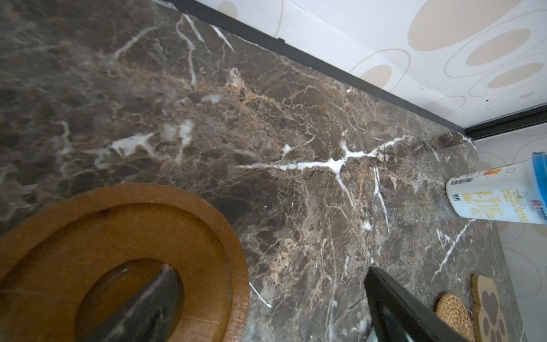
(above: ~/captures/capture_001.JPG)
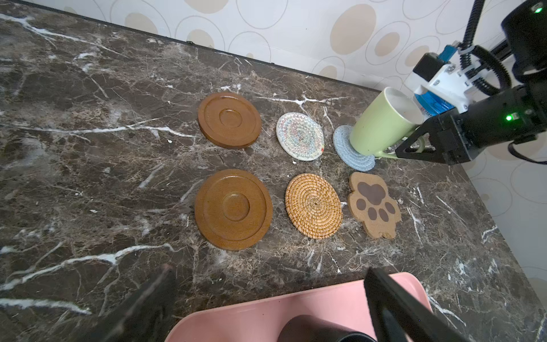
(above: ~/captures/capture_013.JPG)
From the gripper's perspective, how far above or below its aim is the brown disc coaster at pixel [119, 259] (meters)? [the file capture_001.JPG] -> up: 0.015 metres
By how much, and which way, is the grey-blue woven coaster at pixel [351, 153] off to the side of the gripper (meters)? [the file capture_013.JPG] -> right: 0.171 metres
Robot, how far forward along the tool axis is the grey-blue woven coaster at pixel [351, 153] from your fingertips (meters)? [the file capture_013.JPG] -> 0.312 metres
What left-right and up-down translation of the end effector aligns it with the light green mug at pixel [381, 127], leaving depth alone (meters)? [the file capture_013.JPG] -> right: 0.196 metres, up: 0.002 metres
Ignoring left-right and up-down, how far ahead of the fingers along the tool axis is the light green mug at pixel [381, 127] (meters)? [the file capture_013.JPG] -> 0.265 metres
